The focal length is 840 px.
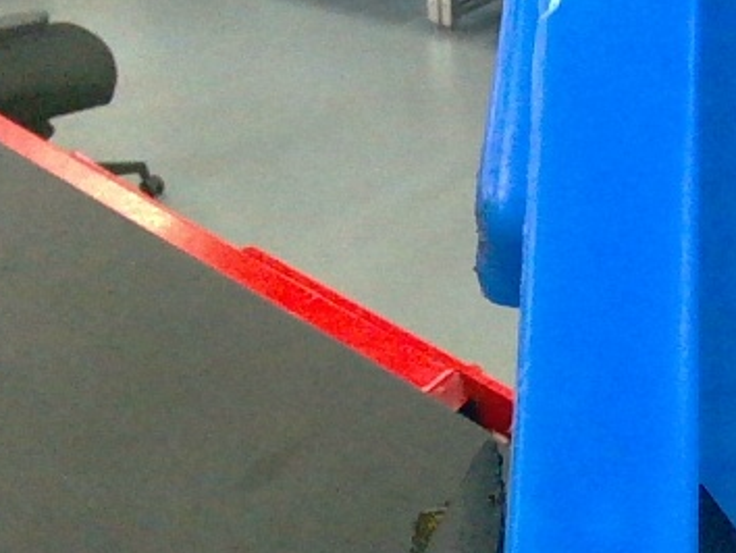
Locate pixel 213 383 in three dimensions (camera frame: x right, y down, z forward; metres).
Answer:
(-0.095, 0.068, 0.554)

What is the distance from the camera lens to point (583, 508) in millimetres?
66

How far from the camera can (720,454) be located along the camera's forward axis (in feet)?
0.704

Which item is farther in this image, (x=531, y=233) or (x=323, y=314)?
(x=323, y=314)

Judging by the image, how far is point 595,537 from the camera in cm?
6.5

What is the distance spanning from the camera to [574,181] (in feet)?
0.236

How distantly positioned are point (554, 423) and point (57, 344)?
58.9cm

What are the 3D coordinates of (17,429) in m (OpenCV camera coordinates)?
(-0.208, 0.093, 0.544)

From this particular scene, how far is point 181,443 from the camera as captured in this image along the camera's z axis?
0.515 metres

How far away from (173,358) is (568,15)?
53.1 centimetres

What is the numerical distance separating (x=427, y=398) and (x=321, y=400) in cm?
6.6

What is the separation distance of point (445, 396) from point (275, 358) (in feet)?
0.387

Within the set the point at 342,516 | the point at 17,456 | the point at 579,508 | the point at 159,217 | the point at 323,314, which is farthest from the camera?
the point at 159,217

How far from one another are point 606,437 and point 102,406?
0.522m

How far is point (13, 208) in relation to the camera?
789 mm

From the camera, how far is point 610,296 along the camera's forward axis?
69mm

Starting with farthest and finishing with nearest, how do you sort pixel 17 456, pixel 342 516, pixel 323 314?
pixel 323 314 > pixel 17 456 > pixel 342 516

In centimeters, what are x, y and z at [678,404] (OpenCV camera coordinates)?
(2.5, 1.0, 6.5)

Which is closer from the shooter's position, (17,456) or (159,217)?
(17,456)

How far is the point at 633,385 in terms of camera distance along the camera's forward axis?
0.219 feet

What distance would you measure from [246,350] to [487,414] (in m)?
0.168

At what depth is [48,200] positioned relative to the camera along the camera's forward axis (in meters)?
0.792

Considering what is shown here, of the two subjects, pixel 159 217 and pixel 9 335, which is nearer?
pixel 9 335
